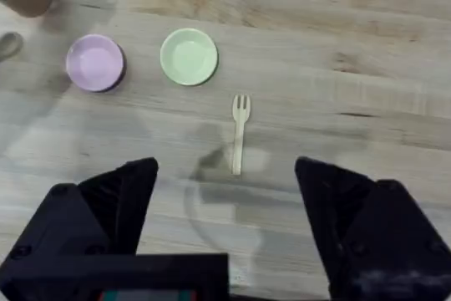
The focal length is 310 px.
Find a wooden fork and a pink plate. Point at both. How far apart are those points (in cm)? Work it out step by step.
Wooden fork: at (240, 132), depth ≈ 43.0 cm
Pink plate: at (96, 62), depth ≈ 43.0 cm
Gap in the image plane ≈ 22.5 cm
Depth gap = 43.0 - 43.0 = 0.0 cm
Distance = √(gap in the image plane² + depth gap²) = √(22.5² + 0.0²) = 22.5 cm
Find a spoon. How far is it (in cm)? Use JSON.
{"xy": [7, 46], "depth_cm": 43.6}
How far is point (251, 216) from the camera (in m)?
0.434
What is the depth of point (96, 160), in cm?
43.6
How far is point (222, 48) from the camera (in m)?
0.433
